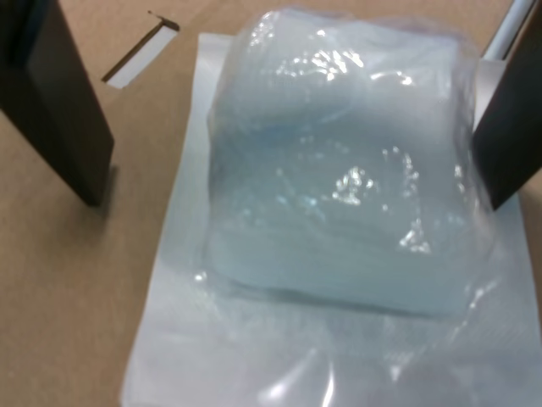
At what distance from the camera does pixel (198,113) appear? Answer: About 0.134 meters
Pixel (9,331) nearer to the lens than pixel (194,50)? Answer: Yes
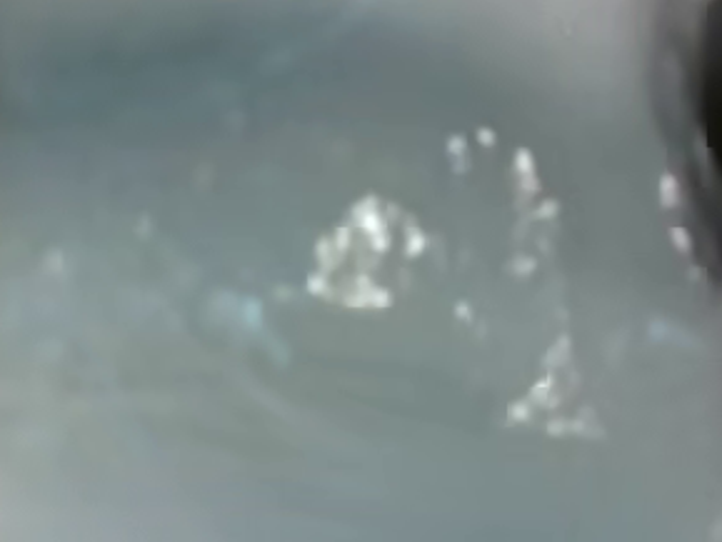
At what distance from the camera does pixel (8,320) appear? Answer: About 0.098 meters
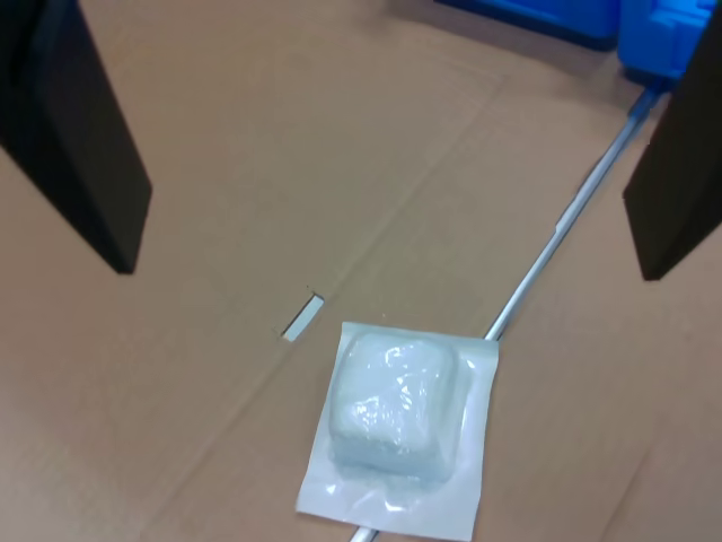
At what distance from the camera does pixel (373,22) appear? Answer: About 0.457 meters
